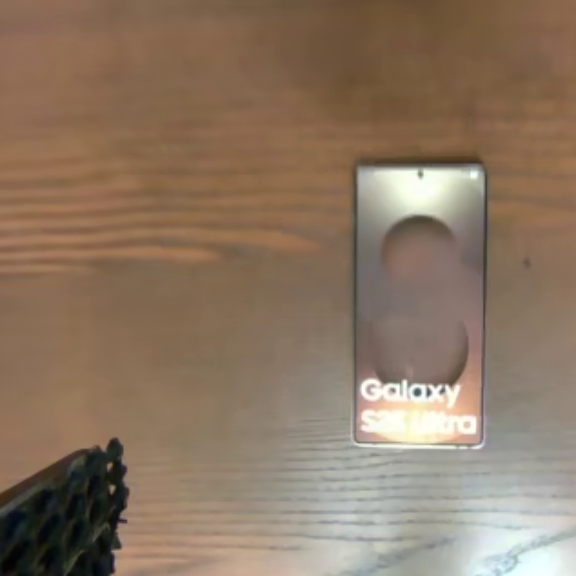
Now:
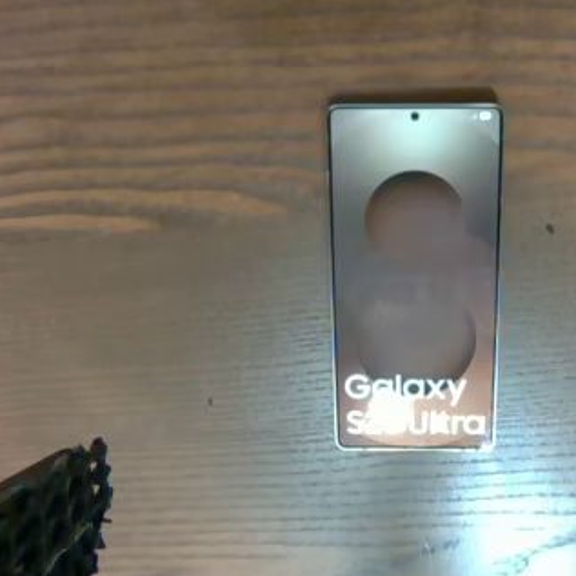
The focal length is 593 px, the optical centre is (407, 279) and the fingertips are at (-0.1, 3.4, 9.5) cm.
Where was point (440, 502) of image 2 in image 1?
[439, 499]
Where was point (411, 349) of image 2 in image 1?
[415, 358]
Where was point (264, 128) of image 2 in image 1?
[306, 183]
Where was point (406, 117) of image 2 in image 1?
[413, 175]
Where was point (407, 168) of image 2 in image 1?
[414, 213]
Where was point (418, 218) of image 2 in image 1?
[422, 252]
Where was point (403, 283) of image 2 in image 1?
[410, 304]
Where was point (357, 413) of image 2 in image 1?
[370, 412]
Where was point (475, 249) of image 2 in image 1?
[466, 277]
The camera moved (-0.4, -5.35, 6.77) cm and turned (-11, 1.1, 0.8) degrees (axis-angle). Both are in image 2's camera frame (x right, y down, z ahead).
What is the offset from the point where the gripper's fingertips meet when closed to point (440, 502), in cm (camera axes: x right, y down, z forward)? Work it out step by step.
In image 1: (439, 499)
Lens distortion: small
Without the rotation = (439, 499) rotated by (11, -1.1, -0.8) degrees = (428, 376)
Parallax in y = 376 − 502 = -126 px
Pixels from centre = 376 − 279 = 97 px
Depth = (focal length × move down − pixels from centre × move ahead) ÷ parallax = (593 × (-5.35) − 97 × 6.77) ÷ (-126) = (-3172.55 − 656.69) ÷ (-126) = -3829.24 ÷ (-126) = 30.4 cm
Right of the camera = (x − centre x) × depth ÷ focal length = (440 − 407) × 30.4 ÷ 593 = 1.7 cm
Down from the camera = (y − centre y) × depth ÷ focal length = (502 − 279) × 30.4 ÷ 593 = 11.4 cm
From the fingertips = (right, down, depth) − fingertips = (1.7, 11.4, 30.4) − (-0.1, 3.4, 9.5) = (1.8, 8.0, 20.9) cm
If I closed now, would that point be between the fingertips? no
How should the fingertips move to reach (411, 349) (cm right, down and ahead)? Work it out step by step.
In image 1: (415, 358)
Lens distortion: small
Without the rotation = (415, 358) rotated by (11, -1.1, -0.8) degrees = (404, 244)
Parallax in y = 244 − 349 = -105 px
Pixels from centre = 244 − 279 = -35 px
Depth = (focal length × move down − pixels from centre × move ahead) ÷ parallax = (593 × (-5.35) − (-35) × 6.77) ÷ (-105) = (-3172.55 − (-236.95)) ÷ (-105) = -2935.6 ÷ (-105) = 28.0 cm
Right of the camera = (x − centre x) × depth ÷ focal length = (411 − 407) × 28.0 ÷ 593 = 0.2 cm
Down from the camera = (y − centre y) × depth ÷ focal length = (349 − 279) × 28.0 ÷ 593 = 3.3 cm
From the fingertips = (right, down, depth) − fingertips = (0.2, 3.3, 28.0) − (-0.1, 3.4, 9.5) = (0.3, -0.1, 18.5) cm
If I closed now, would that point be between the fingertips? no
